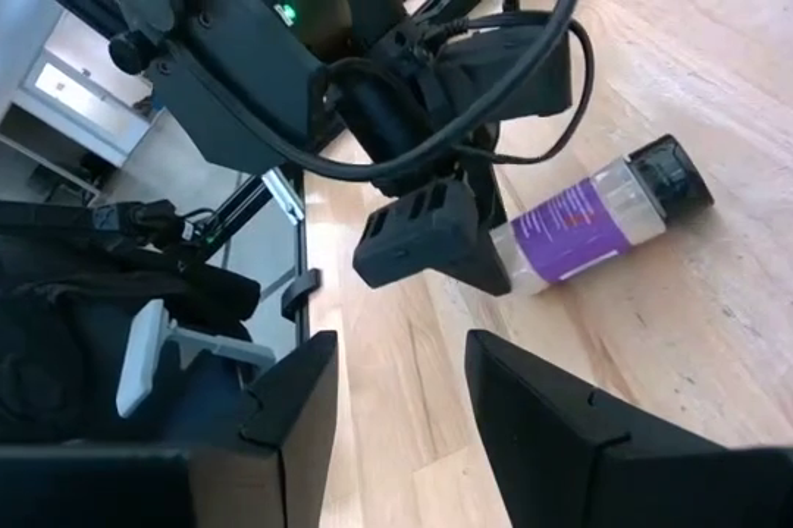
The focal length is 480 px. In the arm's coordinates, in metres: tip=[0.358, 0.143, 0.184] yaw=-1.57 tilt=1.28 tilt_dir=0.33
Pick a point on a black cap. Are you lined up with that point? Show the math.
Black cap: pixel (677, 167)
Where the gripper would land if lowered straight down: (692, 520)
Gap right in the picture ≈ 0.073 m, after correcting for the viewing angle (in raw pixels, the point is left of the landing spot)
Gap up in the picture ≈ 0.136 m
Picture right, in the arm's axes = (cos(yaw), sin(yaw)) = (cos(-1.57), sin(-1.57)) = (0.001, -1.000)
Picture up, in the arm's axes = (-sin(yaw), cos(yaw)) = (1.000, 0.001)
Move = gap right * picture right + gap up * picture up = 0.073 * (0.001, -1.000) + 0.136 * (1.000, 0.001) = (0.136, -0.073) m
Goal = tip + move = (0.358, 0.143) + (0.136, -0.073) = (0.494, 0.070) m
Length of the move = sqrt(0.136^2 + (-0.073)^2) = 0.154 m
Lined up (within 0.02 m)? 0.154 >= 0.02, so no
